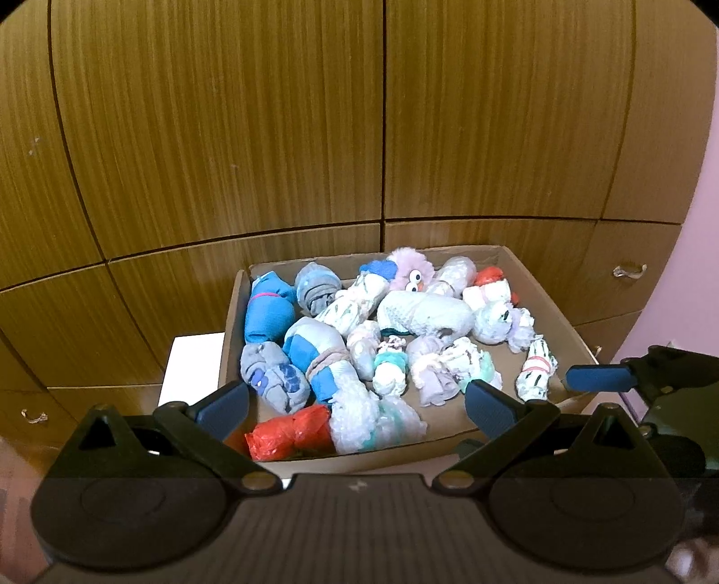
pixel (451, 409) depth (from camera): 26.3 cm
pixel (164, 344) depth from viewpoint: 38.9 cm
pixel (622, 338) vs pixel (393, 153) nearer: pixel (393, 153)
